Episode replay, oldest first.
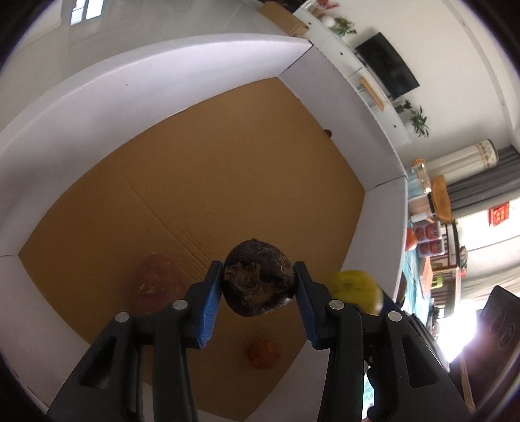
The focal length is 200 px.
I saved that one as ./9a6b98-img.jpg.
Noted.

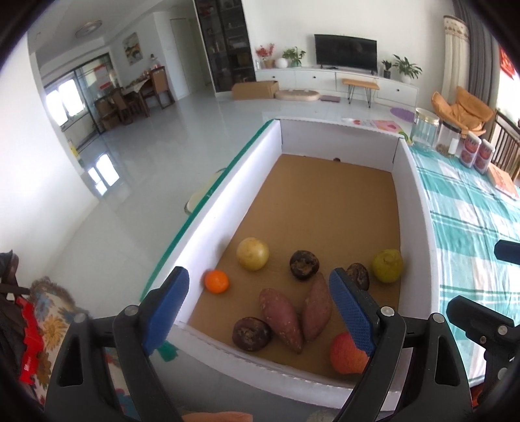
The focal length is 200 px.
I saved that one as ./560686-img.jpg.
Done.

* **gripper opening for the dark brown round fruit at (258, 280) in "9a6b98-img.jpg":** 1.5in
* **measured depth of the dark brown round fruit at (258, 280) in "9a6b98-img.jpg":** 3.6in
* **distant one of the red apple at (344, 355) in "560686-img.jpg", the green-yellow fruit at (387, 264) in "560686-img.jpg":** The green-yellow fruit
